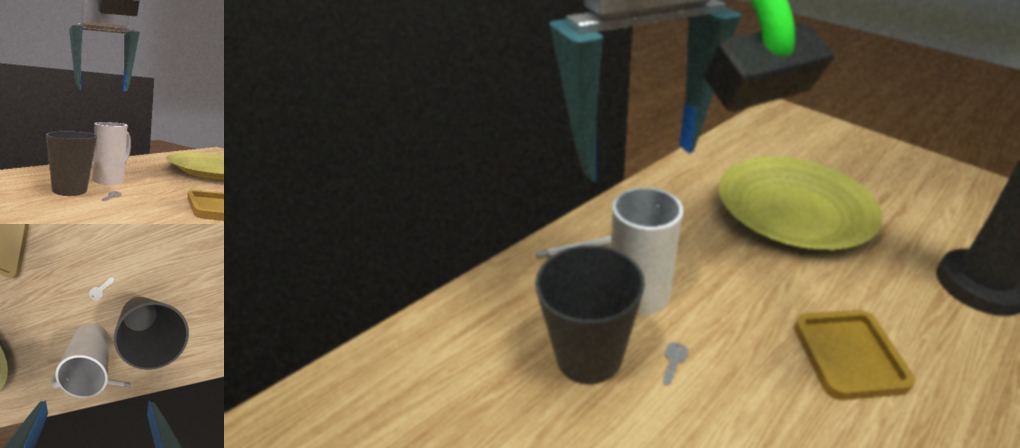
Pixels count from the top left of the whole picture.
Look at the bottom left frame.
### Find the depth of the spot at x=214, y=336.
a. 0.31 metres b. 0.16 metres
a

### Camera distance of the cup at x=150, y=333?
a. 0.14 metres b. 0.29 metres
b

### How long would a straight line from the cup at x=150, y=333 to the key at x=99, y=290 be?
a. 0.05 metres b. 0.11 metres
b

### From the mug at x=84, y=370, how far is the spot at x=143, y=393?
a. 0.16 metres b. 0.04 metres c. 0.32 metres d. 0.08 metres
a

